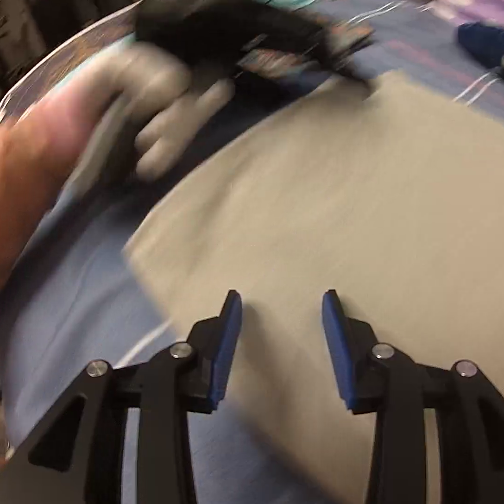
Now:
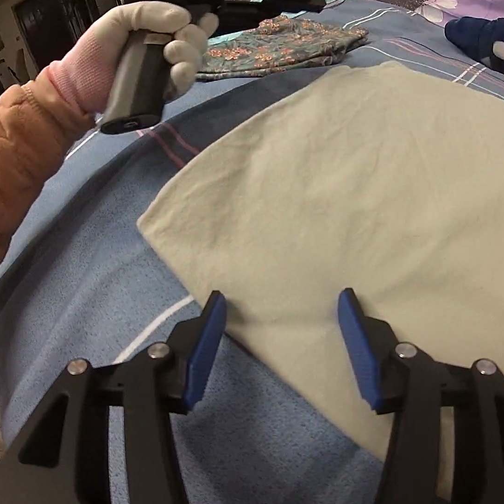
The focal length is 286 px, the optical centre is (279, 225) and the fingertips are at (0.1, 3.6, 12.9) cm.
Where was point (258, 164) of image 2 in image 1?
[240, 190]
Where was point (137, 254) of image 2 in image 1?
[124, 276]
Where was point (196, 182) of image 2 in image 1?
[177, 209]
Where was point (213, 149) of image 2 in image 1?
[197, 175]
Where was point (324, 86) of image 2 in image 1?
[316, 103]
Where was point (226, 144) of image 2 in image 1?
[209, 170]
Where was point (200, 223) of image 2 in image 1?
[181, 248]
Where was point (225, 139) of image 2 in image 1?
[209, 164]
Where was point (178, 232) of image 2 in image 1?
[160, 257]
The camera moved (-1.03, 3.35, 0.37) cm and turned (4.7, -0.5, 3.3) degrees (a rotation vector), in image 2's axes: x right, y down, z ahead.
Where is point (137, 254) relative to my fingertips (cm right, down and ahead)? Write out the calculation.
Match in image 1: (124, 276)
Lens distortion: too large to triangulate
Depth by eye: about 14.1 cm
Right of the camera: about -7.7 cm
Down from the camera: about 1.6 cm
Offset = (right, down, depth) - fingertips = (-7.7, 1.6, 14.1) - (0.1, 3.6, 12.9) = (-7.8, -2.0, 1.2) cm
Between the fingers? no
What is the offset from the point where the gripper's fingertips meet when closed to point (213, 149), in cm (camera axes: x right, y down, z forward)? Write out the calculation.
Match in image 1: (197, 175)
Lens distortion: small
Corrected for the turn = (197, 175) rotated by (-4.7, 0.5, -3.3) degrees = (198, 204)
Shift in y = 204 - 149 = 55 px
Pixels from centre = 204 - 225 = -21 px
Depth = (focal length * move down - pixels from centre * move ahead) / shift = (286 * 3.35 - (-21) * 0.37) / 55 = (958.1 - (-7.77)) / 55 = 965.87 / 55 = 17.6 cm
Right of the camera: about -4.3 cm
Down from the camera: about -4.9 cm
Offset = (right, down, depth) - fingertips = (-4.3, -4.9, 17.6) - (0.1, 3.6, 12.9) = (-4.4, -8.5, 4.7) cm
Between the fingers? no
